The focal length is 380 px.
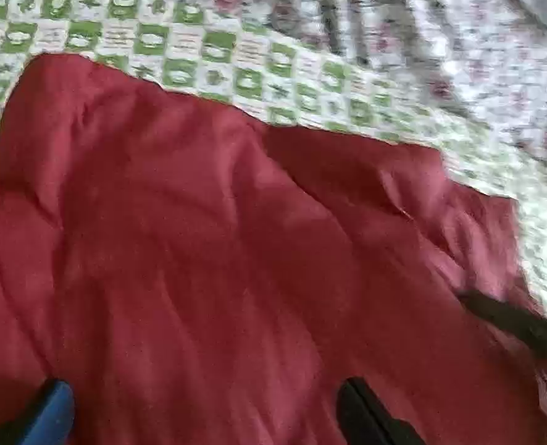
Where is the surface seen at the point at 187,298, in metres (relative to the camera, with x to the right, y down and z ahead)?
(-0.033, 0.030, 0.143)

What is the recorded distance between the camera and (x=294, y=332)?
155 mm

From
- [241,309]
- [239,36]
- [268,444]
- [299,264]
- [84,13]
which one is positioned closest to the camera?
[268,444]

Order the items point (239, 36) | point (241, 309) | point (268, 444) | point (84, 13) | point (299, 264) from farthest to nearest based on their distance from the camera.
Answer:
1. point (239, 36)
2. point (84, 13)
3. point (299, 264)
4. point (241, 309)
5. point (268, 444)

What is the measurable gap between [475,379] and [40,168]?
0.243 meters

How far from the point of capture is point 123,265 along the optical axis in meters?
0.142

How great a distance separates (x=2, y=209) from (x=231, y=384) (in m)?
0.123

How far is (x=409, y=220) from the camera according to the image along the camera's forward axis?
0.740ft

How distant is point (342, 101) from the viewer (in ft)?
1.621

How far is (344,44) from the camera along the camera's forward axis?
0.497 meters

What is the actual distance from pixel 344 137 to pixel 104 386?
22.3 cm

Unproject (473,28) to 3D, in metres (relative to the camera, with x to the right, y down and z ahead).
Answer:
(0.348, -0.333, 0.518)

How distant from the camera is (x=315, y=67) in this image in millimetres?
479

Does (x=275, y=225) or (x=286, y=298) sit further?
(x=275, y=225)

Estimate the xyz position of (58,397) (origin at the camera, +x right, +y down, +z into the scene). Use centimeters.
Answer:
(-5.9, 4.8, 8.5)

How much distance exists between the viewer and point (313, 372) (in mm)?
147

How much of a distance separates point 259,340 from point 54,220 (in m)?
0.101

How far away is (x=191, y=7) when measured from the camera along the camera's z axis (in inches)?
15.97

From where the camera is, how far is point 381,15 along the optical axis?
0.477 metres

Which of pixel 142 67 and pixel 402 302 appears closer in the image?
pixel 402 302

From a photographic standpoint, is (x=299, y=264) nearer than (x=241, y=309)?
No

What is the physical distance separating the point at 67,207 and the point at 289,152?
14.6 cm
